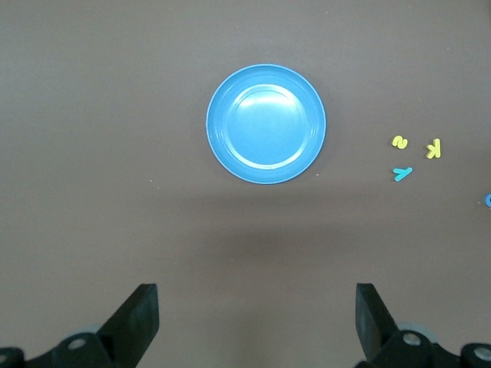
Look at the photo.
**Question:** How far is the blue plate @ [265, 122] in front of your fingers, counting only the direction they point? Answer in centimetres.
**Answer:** Around 41.1 cm forward.

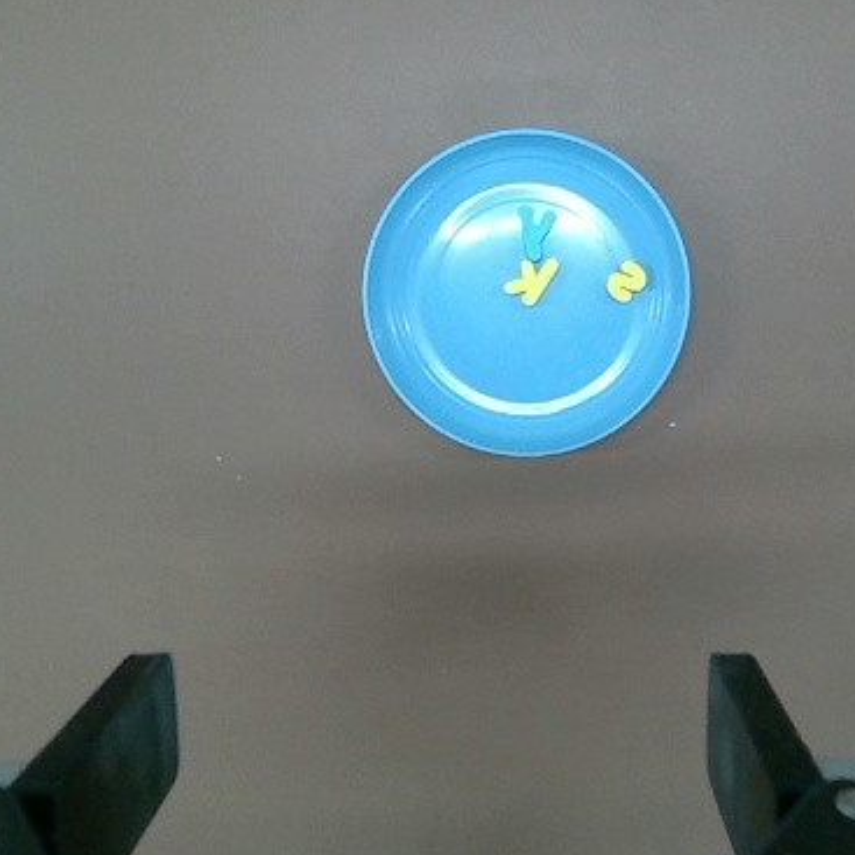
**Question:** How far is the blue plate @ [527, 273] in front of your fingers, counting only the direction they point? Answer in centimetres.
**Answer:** Around 39.8 cm forward.

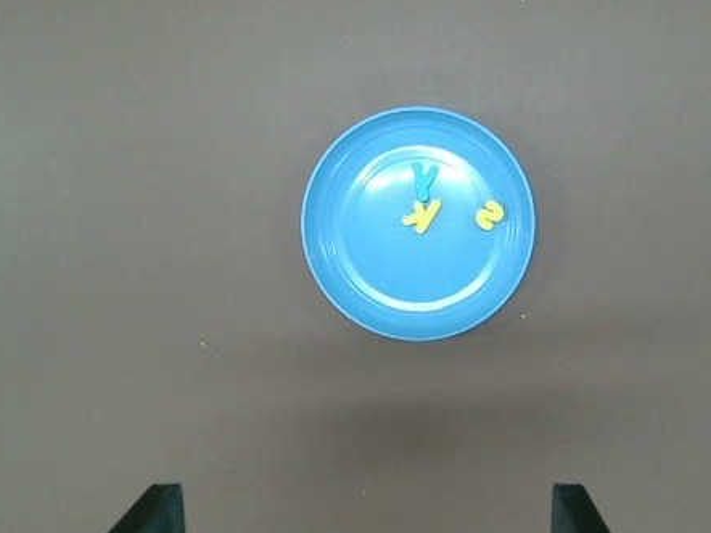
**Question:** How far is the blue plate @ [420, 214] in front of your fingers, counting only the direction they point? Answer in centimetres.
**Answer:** Around 38.1 cm forward.

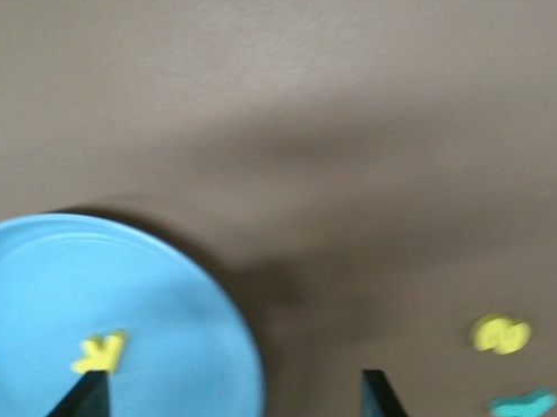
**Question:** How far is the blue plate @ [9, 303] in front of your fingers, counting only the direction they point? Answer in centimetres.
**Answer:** Around 8.3 cm forward.

